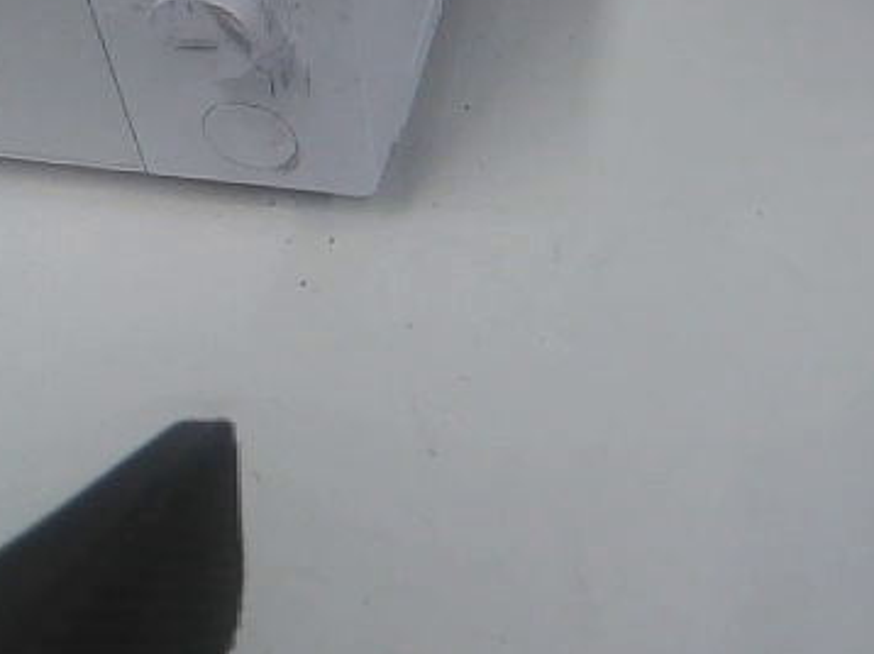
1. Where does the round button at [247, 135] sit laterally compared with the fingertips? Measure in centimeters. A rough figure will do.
Left 13 cm.
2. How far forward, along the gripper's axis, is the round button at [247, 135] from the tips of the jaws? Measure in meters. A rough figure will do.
0.34 m.
